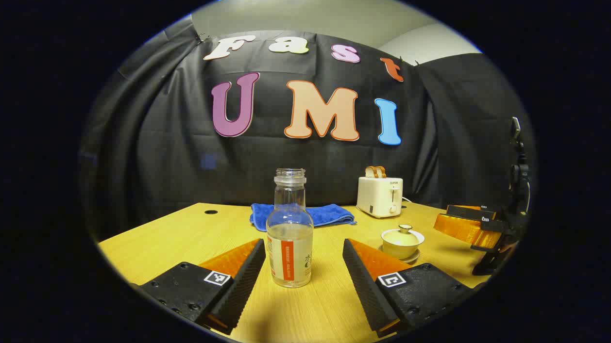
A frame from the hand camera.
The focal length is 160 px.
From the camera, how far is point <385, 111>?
Around 659 mm
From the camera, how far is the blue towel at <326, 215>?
Around 469 mm
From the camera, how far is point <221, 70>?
Around 522 mm
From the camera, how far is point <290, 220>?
Around 160 mm
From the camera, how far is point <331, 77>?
Around 603 mm
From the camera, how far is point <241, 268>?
Around 86 mm
